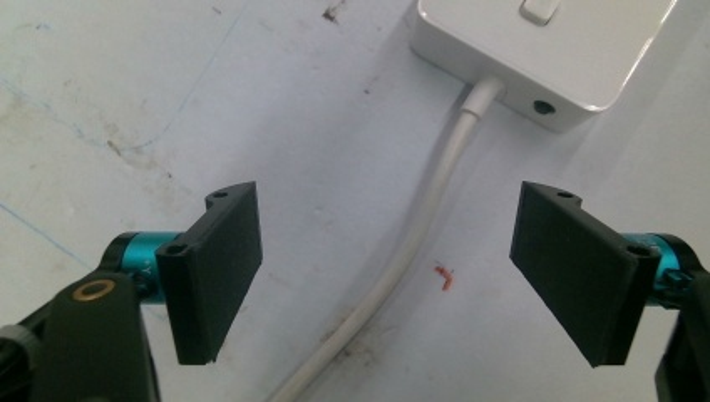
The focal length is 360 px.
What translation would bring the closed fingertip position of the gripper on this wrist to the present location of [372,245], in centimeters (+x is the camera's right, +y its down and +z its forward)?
(-0.2, 1.3, 5.5)

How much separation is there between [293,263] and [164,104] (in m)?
0.103

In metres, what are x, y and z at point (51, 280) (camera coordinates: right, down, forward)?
(-0.151, 0.040, 0.179)

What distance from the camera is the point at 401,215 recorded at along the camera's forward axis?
16.8 cm

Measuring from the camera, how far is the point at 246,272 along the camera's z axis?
0.321 feet

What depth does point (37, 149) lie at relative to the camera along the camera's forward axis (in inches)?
7.29

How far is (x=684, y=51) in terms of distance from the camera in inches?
6.44

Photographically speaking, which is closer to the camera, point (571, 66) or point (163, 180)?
point (571, 66)

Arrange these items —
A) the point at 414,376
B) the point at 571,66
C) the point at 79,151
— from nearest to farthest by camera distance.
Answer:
the point at 571,66 → the point at 414,376 → the point at 79,151

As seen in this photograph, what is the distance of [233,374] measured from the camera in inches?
6.66

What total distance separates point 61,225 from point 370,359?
0.548 ft

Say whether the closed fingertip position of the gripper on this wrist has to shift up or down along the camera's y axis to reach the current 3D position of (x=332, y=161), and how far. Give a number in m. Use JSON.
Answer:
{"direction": "up", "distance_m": 0.026}

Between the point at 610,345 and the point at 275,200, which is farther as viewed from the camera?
the point at 275,200

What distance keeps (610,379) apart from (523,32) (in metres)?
0.151

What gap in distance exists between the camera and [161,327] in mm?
173

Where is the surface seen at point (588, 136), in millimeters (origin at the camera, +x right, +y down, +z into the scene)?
(106, -29, 164)

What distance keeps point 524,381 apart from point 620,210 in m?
0.087

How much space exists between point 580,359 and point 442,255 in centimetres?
7.4

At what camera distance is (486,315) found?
16.2 centimetres

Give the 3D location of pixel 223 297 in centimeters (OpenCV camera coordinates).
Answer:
(-3.0, 2.2, 8.3)

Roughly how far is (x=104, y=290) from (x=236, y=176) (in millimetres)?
116

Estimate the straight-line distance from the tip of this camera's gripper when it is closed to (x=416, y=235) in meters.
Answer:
0.054

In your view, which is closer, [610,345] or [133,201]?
[610,345]

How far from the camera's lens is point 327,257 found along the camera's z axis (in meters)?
0.170

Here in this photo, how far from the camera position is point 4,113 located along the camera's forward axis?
18.8cm

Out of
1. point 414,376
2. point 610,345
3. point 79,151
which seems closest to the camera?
point 610,345

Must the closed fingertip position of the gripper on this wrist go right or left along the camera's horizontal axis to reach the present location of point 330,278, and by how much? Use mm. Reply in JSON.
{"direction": "left", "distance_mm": 21}
